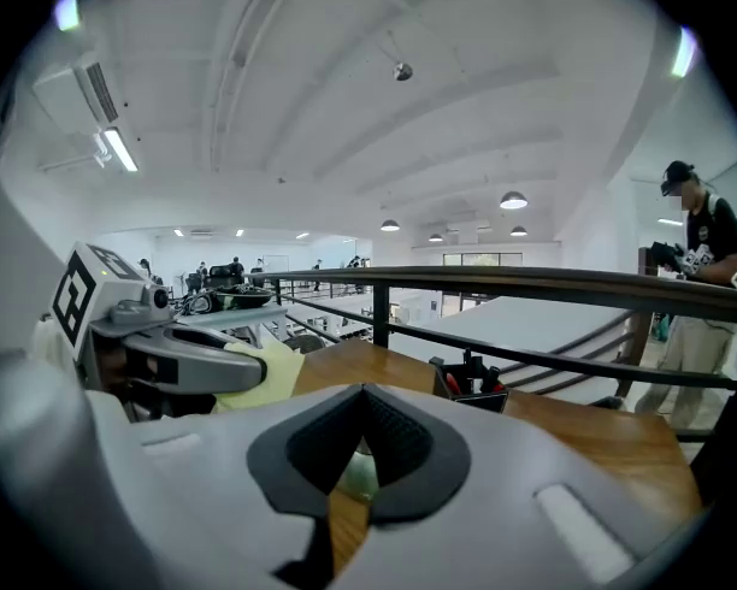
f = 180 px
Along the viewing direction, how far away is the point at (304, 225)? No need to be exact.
~451 centimetres
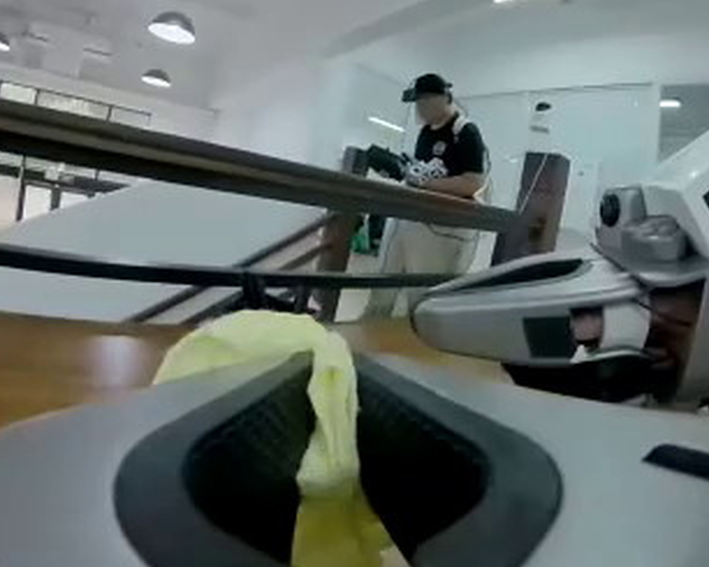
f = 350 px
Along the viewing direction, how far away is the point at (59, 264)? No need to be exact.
~48 centimetres
